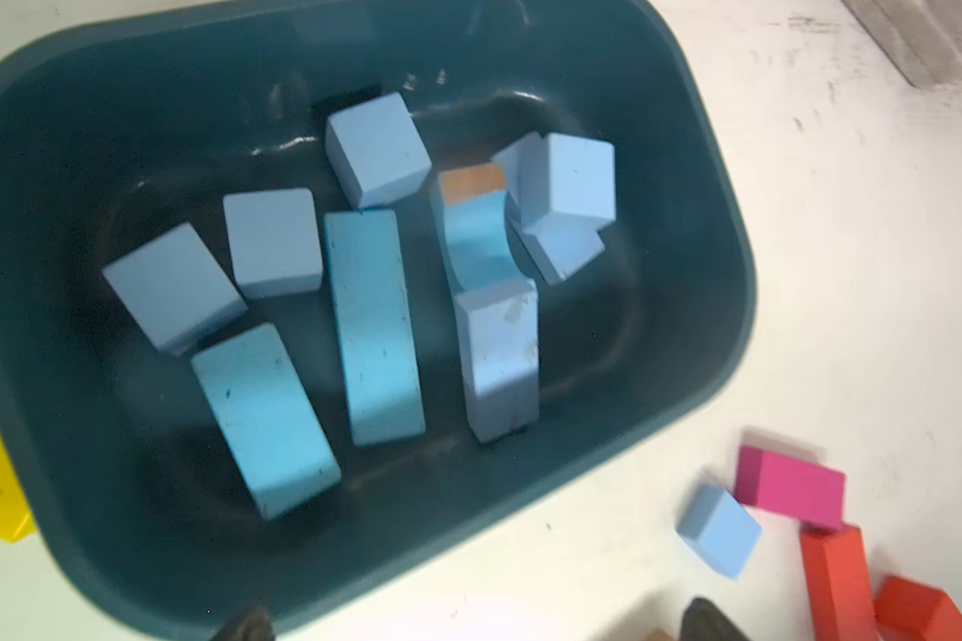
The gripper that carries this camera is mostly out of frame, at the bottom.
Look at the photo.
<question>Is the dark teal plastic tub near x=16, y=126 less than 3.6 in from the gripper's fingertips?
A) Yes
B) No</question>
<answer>B)</answer>
